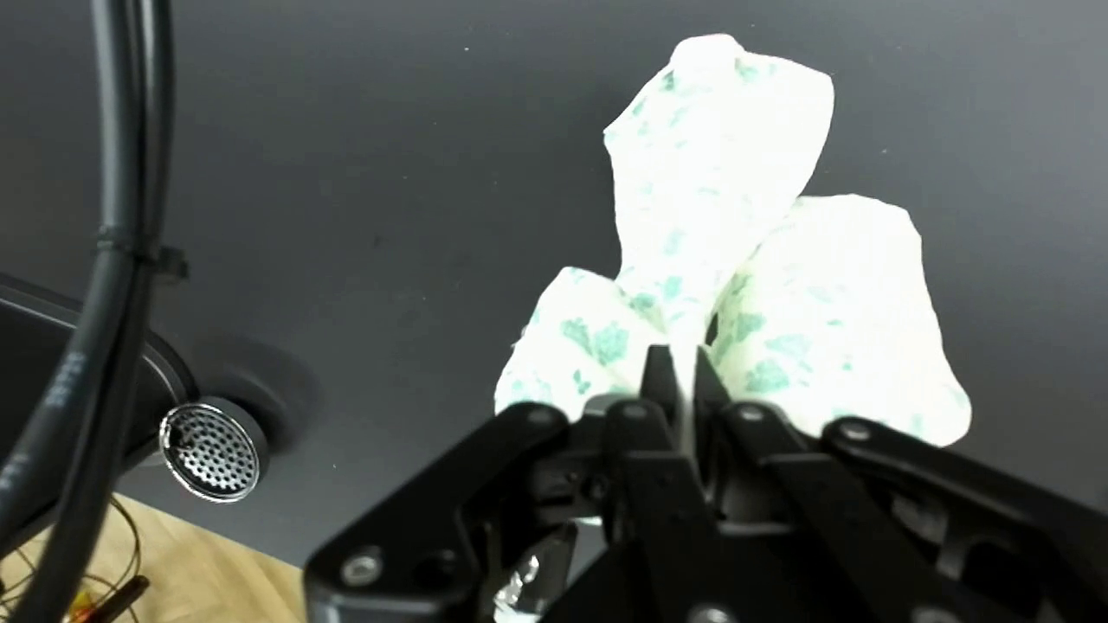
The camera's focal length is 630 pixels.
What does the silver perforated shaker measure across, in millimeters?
89
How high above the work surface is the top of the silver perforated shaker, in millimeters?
35
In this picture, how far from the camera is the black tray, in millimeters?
523
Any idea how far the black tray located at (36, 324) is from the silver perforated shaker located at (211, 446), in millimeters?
178
